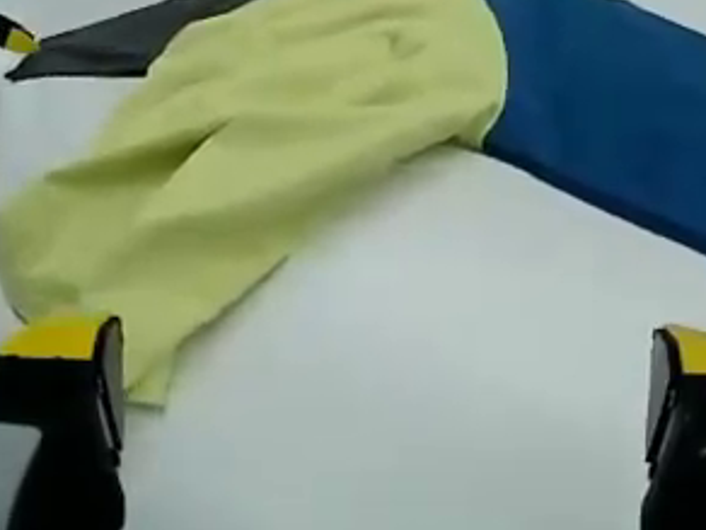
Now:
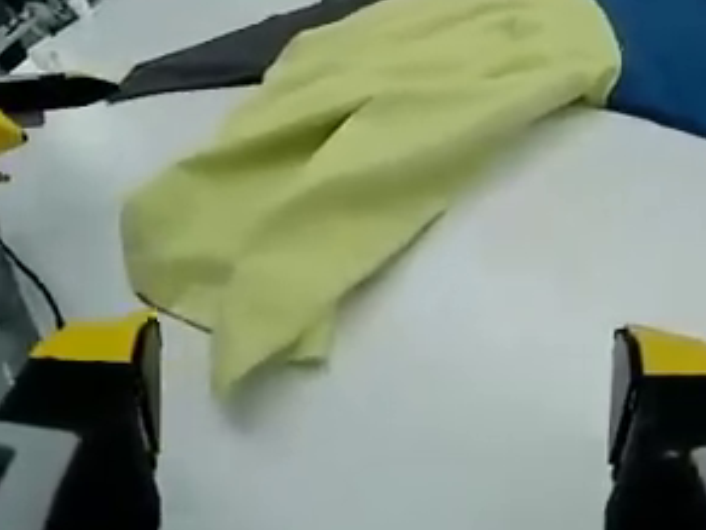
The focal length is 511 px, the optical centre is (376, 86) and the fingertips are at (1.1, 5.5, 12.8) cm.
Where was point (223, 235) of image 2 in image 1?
[80, 258]
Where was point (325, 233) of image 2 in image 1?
[173, 267]
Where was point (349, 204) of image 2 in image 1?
[201, 237]
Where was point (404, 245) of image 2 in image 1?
[248, 291]
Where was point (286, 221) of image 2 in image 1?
[137, 249]
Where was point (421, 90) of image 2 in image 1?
[283, 114]
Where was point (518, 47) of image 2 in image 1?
[398, 67]
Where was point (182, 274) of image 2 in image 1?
[45, 294]
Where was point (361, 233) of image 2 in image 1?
[208, 272]
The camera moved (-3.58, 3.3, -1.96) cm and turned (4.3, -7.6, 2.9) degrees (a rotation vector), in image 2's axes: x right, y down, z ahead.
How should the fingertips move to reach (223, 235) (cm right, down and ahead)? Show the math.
Match in image 1: (80, 258)
Lens distortion: too large to triangulate
Depth ≈ 25.4 cm
Right of the camera ≈ -8.1 cm
Down from the camera ≈ 7.9 cm
Offset = (right, down, depth) − fingertips = (-8.1, 7.9, 25.4) − (1.1, 5.5, 12.8) = (-9.2, 2.4, 12.6) cm
Between the fingers? no
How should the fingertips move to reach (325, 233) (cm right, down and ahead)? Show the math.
Match in image 1: (173, 267)
Lens distortion: too large to triangulate
Depth ≈ 22.8 cm
Right of the camera ≈ -2.4 cm
Down from the camera ≈ 6.8 cm
Offset = (right, down, depth) − fingertips = (-2.4, 6.8, 22.8) − (1.1, 5.5, 12.8) = (-3.5, 1.3, 10.0) cm
Between the fingers? no
